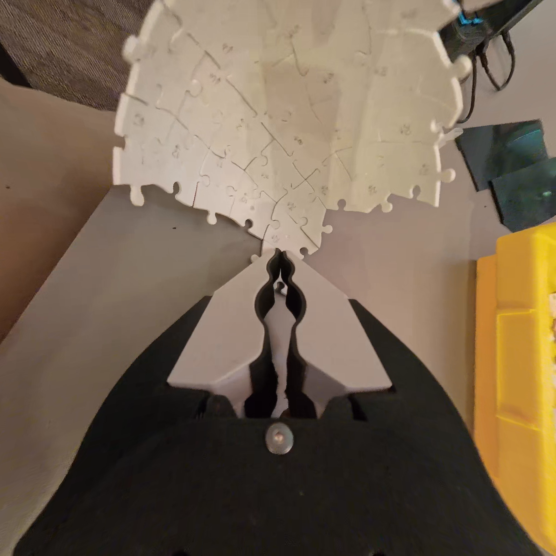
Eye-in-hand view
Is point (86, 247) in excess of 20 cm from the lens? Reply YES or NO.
NO

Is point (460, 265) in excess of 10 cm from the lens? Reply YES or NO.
YES

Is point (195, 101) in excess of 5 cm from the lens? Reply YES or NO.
YES

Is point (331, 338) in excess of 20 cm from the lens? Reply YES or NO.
NO

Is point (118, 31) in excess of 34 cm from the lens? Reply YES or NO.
YES

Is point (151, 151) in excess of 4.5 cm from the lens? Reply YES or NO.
YES

